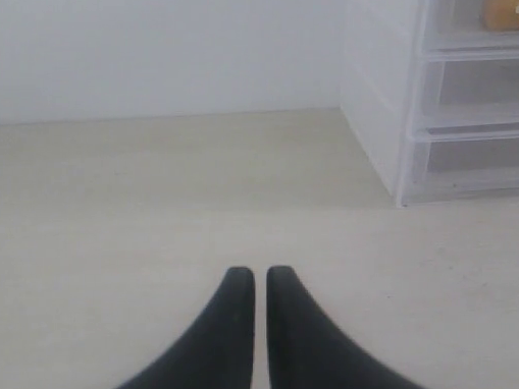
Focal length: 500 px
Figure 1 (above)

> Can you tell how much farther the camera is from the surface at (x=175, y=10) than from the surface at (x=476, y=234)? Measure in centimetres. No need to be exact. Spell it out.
sixteen centimetres
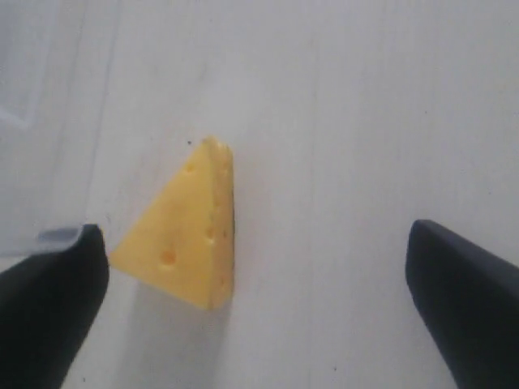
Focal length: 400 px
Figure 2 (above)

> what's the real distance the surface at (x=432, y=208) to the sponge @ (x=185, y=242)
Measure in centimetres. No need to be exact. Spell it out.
eleven centimetres
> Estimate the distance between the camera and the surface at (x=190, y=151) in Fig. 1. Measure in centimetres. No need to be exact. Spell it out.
fifty-nine centimetres
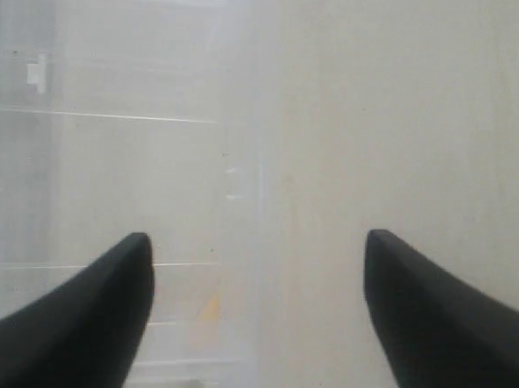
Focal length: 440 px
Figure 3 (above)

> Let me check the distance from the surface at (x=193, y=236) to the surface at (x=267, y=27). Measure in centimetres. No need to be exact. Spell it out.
eighteen centimetres
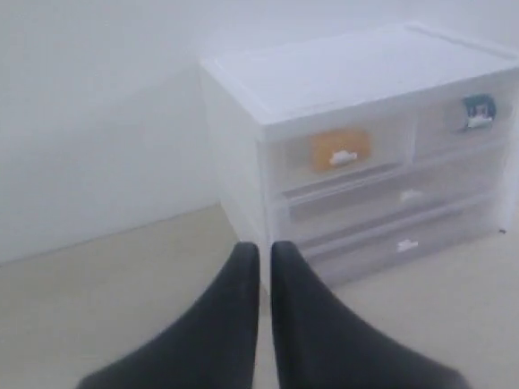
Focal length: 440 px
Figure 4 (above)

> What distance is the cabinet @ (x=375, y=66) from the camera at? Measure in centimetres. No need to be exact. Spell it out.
fifty-one centimetres
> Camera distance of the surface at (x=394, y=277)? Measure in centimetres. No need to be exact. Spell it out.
fifty-five centimetres
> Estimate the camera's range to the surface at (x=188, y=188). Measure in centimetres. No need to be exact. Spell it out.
sixty-nine centimetres
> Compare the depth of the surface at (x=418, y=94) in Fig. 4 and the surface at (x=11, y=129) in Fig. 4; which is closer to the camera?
the surface at (x=418, y=94) in Fig. 4
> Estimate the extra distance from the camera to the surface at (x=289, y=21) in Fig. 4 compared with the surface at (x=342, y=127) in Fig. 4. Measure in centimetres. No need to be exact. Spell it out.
fifteen centimetres
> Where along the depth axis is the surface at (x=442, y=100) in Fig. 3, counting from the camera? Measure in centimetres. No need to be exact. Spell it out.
thirty-five centimetres
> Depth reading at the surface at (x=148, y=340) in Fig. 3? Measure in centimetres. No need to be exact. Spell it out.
thirty-three centimetres
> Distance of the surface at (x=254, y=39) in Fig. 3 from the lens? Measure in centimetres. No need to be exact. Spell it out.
thirty-five centimetres
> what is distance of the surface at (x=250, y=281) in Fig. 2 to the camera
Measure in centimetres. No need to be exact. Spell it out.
nineteen centimetres
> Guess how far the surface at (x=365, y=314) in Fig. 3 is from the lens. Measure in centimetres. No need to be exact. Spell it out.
thirty-three centimetres
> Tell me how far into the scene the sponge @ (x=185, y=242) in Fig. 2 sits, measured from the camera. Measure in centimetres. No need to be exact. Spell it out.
sixteen centimetres
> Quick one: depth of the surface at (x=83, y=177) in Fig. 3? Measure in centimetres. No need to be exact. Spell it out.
thirty-four centimetres
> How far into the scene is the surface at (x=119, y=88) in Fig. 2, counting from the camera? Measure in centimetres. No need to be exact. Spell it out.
twenty-three centimetres
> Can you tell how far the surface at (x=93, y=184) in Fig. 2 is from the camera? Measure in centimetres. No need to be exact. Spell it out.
twenty-two centimetres
